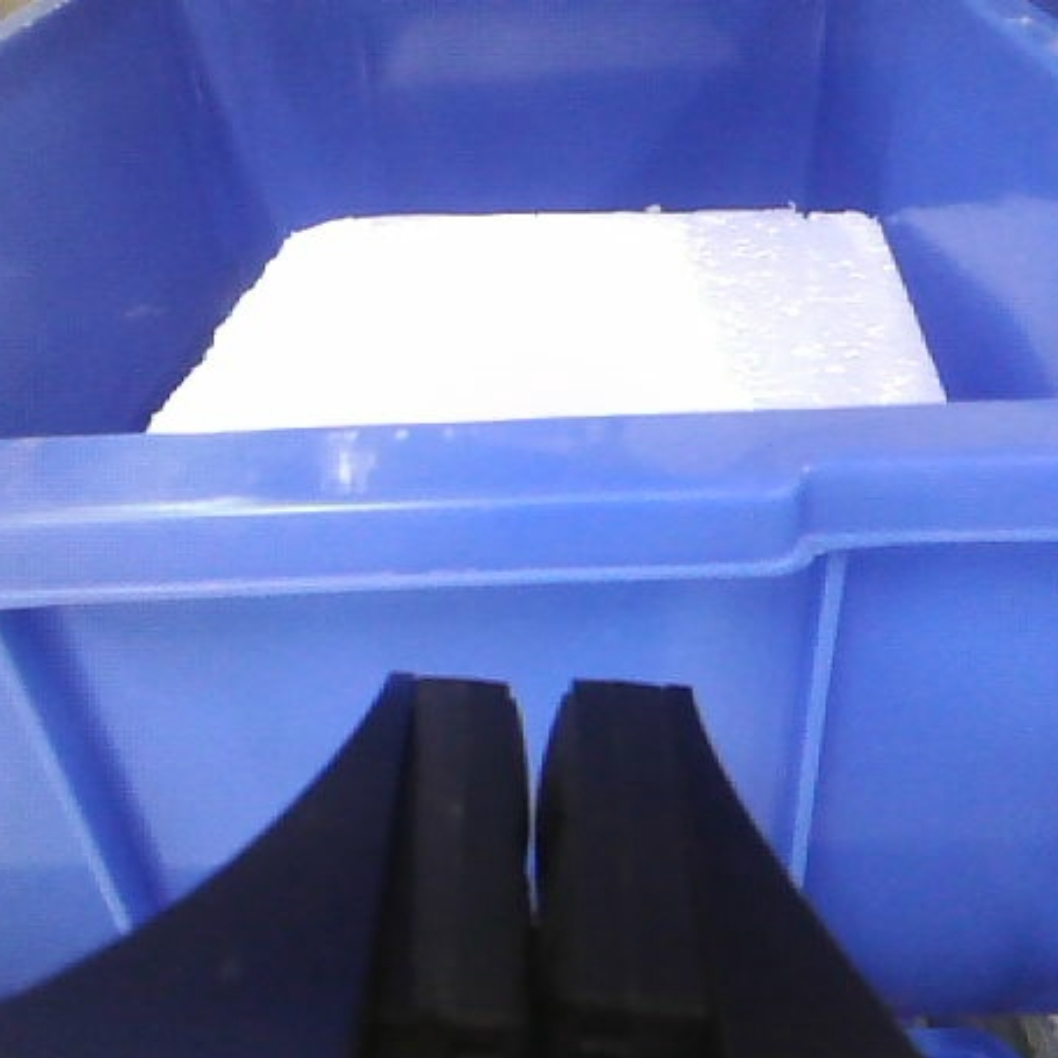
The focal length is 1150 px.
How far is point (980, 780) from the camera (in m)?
0.223
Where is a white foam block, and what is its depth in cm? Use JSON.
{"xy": [554, 315], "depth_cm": 42.7}
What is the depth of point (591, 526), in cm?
16.1
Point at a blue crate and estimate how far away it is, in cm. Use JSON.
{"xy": [487, 535], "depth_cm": 16.2}
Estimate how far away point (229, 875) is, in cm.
8.1
